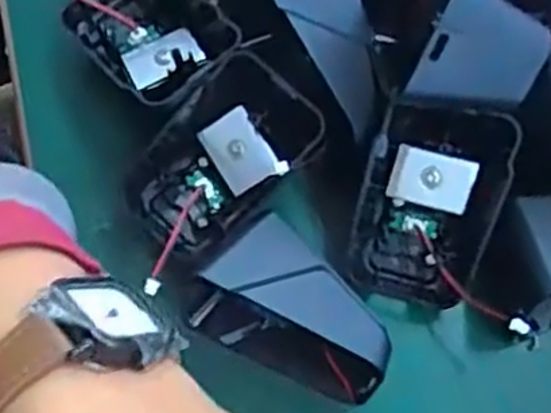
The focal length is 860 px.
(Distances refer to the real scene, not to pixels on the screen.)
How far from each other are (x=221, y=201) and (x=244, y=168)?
0.014 meters

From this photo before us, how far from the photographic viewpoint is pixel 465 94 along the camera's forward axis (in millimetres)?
271

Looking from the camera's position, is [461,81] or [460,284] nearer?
[461,81]

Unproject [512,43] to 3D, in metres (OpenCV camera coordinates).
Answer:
(0.071, -0.049, 0.265)

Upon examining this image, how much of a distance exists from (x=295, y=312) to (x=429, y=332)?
0.074m

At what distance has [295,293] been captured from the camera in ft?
0.892

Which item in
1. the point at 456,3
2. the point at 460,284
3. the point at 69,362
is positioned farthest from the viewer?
the point at 460,284

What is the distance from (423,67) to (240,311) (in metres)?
0.106

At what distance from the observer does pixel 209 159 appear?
0.310 m

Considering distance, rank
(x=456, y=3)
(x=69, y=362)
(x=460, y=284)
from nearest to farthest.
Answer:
(x=69, y=362)
(x=456, y=3)
(x=460, y=284)

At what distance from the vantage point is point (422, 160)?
30.5 centimetres

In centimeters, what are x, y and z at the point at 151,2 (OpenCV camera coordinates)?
(-4.8, -8.0, 33.4)

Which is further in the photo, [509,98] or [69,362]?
[509,98]

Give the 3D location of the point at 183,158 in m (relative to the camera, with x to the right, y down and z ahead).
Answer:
(-0.033, -0.018, 0.312)

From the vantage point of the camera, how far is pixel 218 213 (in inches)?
12.20

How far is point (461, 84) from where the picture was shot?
0.881 feet

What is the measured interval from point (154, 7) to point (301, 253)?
0.120 meters

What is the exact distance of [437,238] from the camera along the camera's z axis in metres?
0.311

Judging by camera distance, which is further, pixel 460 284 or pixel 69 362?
pixel 460 284

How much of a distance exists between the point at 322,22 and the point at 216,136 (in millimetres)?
55

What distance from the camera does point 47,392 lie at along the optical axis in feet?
0.565

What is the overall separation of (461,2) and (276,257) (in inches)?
3.78

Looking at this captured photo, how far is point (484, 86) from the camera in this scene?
10.67 inches
